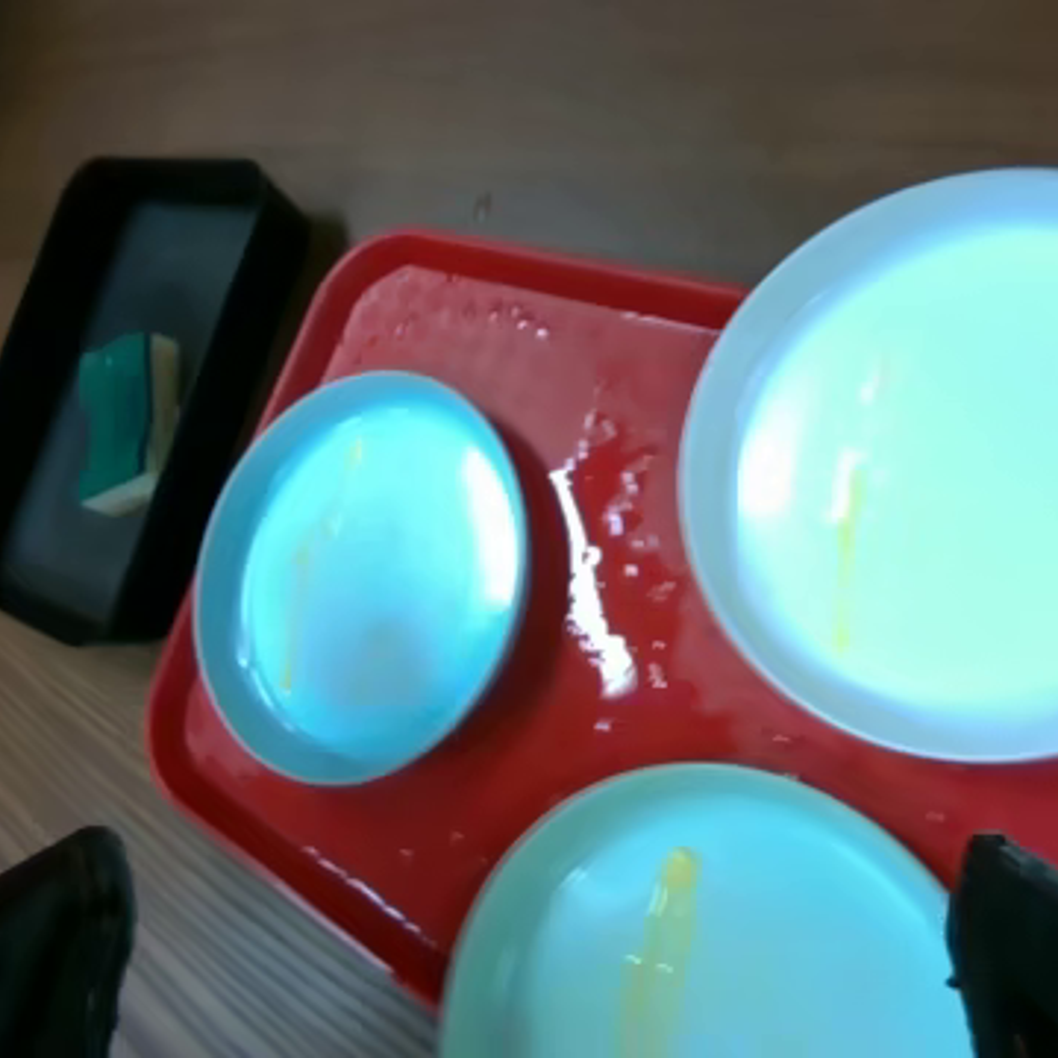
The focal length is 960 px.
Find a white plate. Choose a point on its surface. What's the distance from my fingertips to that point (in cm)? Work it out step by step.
Where the fingertips would meet: pixel (539, 875), depth ≈ 9.5 cm
White plate: pixel (1009, 445), depth ≈ 31.5 cm
Ahead = object depth − fingertip depth = 31.5 − 9.5 = 22.0 cm
Right of the fingertips ≈ 15.6 cm
Down from the fingertips ≈ -6.1 cm
Distance = √(ahead² + right² + down²) = √(22.0² + 15.6² + (-6.1)²) = 27.7 cm
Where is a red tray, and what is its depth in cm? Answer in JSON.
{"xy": [565, 339], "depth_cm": 42.0}
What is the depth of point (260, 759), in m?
0.421
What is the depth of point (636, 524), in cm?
38.1
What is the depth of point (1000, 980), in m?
0.085
